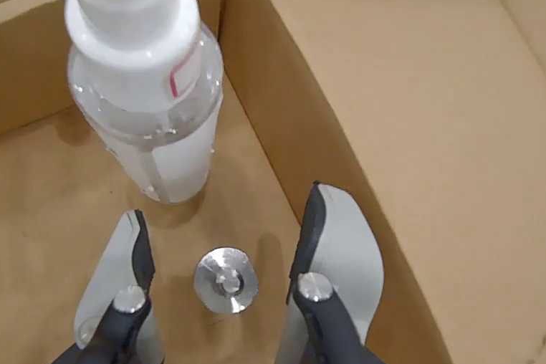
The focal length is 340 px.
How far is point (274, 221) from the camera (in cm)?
18.4
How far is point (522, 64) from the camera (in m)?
0.20
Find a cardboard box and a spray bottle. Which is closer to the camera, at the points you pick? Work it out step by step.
Cardboard box: pixel (423, 48), depth ~ 15.8 cm
Spray bottle: pixel (143, 59), depth ~ 6.9 cm
Depths: 6.9 < 15.8
Answer: spray bottle
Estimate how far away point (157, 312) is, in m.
0.17
